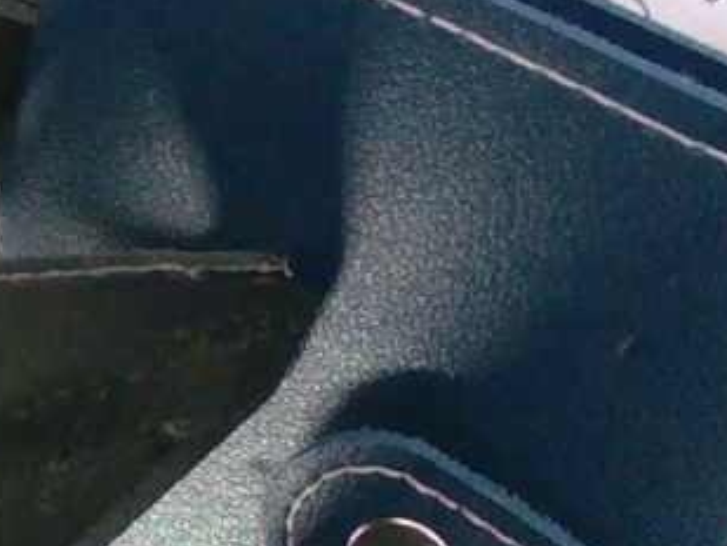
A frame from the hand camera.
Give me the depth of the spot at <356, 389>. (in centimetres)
It's about 8.8 centimetres away.

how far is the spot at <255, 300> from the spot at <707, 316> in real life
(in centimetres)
About 3.4 centimetres.

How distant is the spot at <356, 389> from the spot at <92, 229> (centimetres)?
approx 2.8 centimetres

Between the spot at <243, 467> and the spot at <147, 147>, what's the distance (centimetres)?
Roughly 3.1 centimetres.

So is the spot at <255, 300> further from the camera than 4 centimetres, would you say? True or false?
True

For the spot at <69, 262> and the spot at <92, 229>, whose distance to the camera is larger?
the spot at <92, 229>

